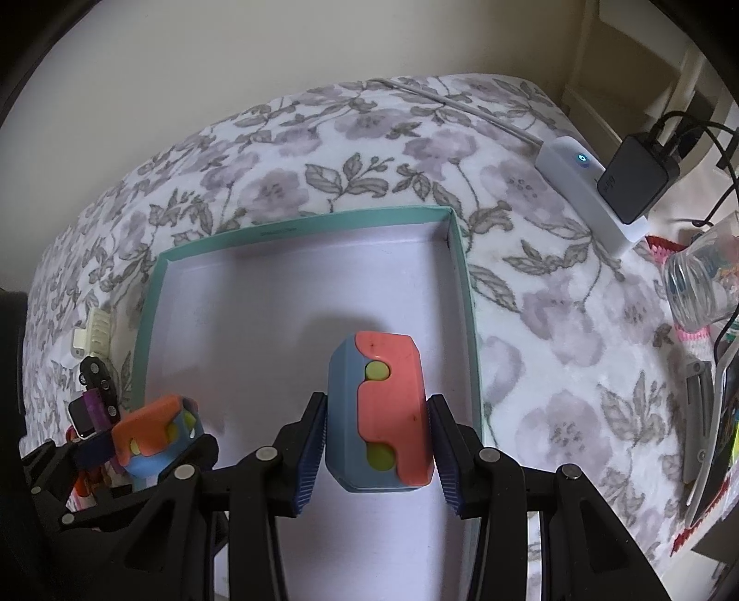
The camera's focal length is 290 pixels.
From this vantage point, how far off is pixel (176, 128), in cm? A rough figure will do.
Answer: about 28 cm
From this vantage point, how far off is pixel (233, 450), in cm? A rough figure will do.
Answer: about 16 cm
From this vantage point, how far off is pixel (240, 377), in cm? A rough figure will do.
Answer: about 17 cm
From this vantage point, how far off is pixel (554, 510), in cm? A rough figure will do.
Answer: about 6 cm
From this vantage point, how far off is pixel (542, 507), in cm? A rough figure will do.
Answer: about 6 cm
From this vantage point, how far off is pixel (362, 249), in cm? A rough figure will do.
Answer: about 19 cm
